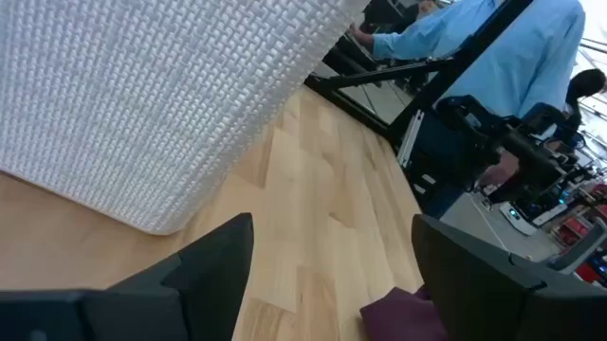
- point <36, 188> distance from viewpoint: 163 mm.
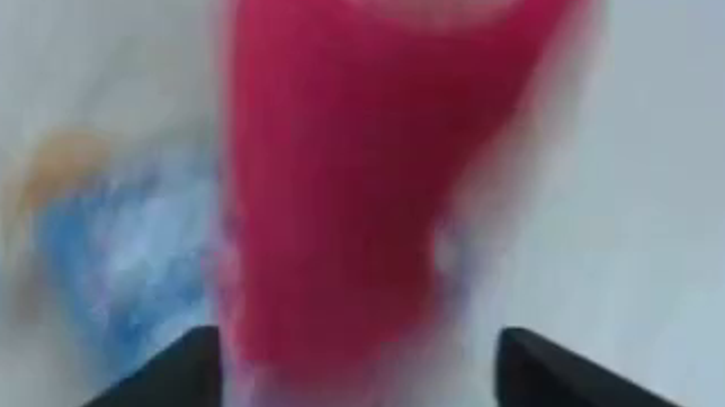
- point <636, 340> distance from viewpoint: 341 mm.
